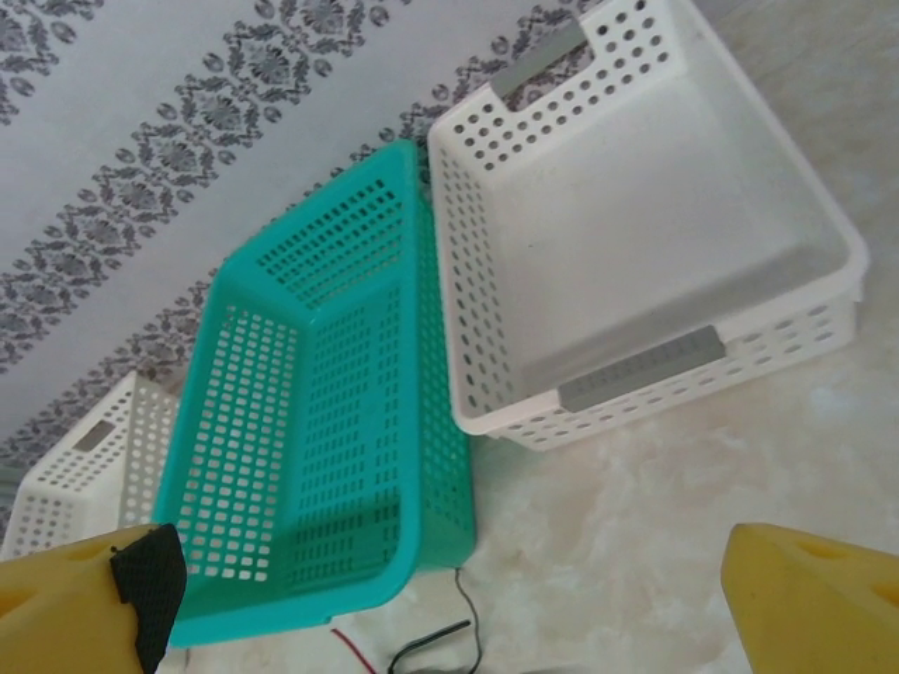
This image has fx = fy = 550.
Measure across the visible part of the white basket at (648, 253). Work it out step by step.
Physical span ≈ 21.0 cm
Edges: (442, 273), (796, 149)
Span in pixels = √((796 - 442)² + (273 - 149)²) = 375 px
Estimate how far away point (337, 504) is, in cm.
45.4
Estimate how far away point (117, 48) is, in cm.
40.1
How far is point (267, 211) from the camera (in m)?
0.53
